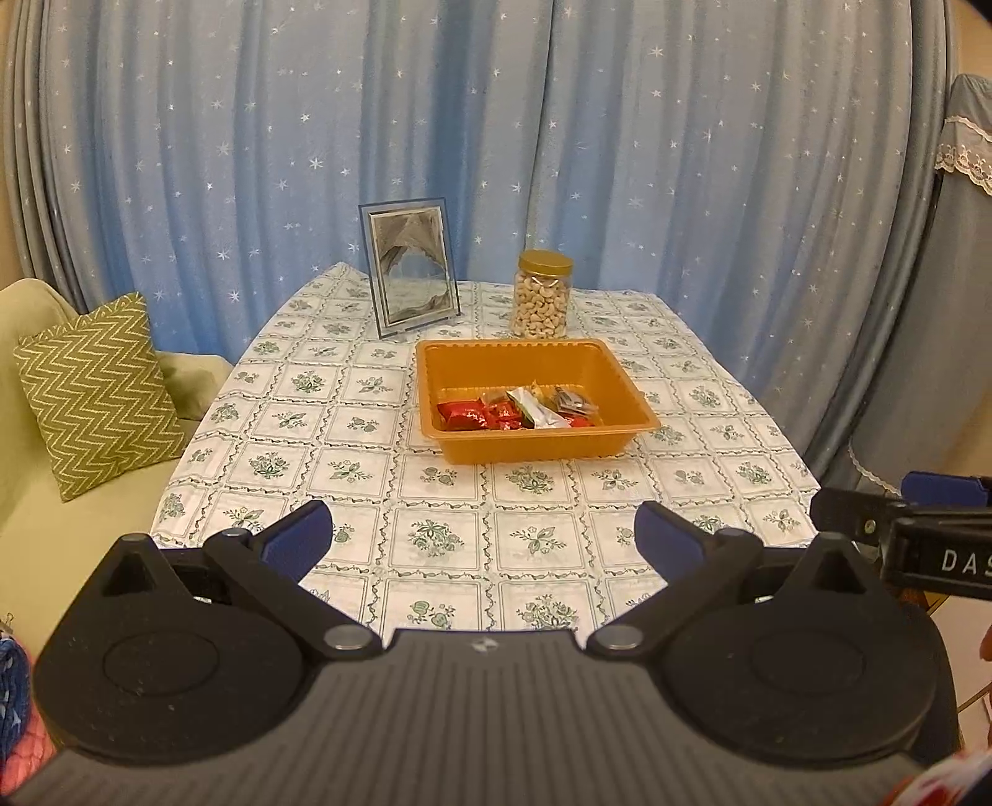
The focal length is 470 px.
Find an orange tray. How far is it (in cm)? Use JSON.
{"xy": [540, 444], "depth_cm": 50.4}
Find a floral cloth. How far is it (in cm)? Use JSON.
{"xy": [348, 428], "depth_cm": 55.7}
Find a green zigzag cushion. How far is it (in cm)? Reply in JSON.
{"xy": [100, 391], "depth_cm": 76.1}
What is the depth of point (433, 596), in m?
0.375
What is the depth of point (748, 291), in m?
1.053
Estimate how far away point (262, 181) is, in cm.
89.3
